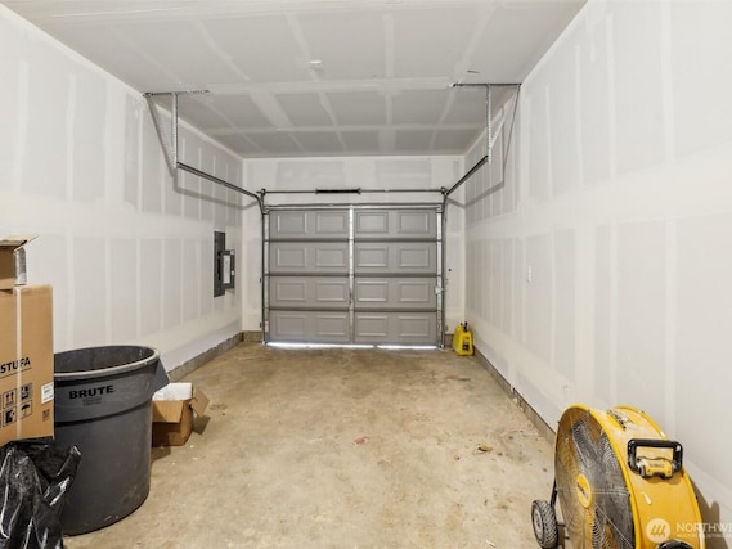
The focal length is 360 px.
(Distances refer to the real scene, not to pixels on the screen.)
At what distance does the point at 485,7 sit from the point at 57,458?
3.02 m

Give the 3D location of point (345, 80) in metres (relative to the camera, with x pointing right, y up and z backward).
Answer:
(-0.18, 1.65, -3.09)

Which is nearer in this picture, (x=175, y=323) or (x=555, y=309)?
(x=555, y=309)

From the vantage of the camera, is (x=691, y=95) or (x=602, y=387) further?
(x=602, y=387)

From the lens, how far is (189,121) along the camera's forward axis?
4024mm

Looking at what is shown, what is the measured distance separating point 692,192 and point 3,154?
342 centimetres

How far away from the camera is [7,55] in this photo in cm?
205

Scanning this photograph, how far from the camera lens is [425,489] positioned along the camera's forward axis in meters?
2.07

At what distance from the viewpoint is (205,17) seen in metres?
2.20

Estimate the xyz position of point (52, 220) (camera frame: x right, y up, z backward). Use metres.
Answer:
(-2.10, 0.36, -2.36)

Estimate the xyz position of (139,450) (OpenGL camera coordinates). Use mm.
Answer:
(-1157, -899, -1811)

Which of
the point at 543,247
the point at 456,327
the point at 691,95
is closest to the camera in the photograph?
the point at 691,95

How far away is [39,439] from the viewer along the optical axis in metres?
1.31

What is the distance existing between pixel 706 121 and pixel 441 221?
4175mm

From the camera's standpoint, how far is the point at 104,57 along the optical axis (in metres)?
2.61

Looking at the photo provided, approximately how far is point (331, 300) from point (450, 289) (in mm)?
1839

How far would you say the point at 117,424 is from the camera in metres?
1.70

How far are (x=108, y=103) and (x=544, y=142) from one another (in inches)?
135

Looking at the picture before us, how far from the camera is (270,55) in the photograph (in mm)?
2662

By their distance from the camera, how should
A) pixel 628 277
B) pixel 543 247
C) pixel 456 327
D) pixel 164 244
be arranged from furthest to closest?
pixel 456 327 → pixel 164 244 → pixel 543 247 → pixel 628 277

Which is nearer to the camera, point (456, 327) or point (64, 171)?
point (64, 171)

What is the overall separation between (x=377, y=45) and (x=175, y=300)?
3106mm

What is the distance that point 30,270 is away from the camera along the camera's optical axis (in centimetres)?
219
